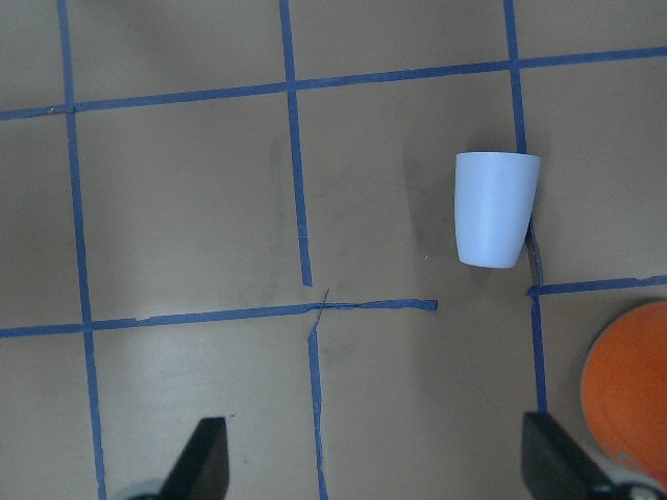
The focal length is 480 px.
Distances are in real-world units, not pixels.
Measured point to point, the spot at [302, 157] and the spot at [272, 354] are 21cm apart.
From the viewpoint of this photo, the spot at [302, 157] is 52cm away.
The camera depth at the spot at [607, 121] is 50cm.
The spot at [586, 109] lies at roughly 51cm from the camera.
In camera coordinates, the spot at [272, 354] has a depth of 52cm.
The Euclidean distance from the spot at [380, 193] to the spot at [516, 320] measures 20cm.
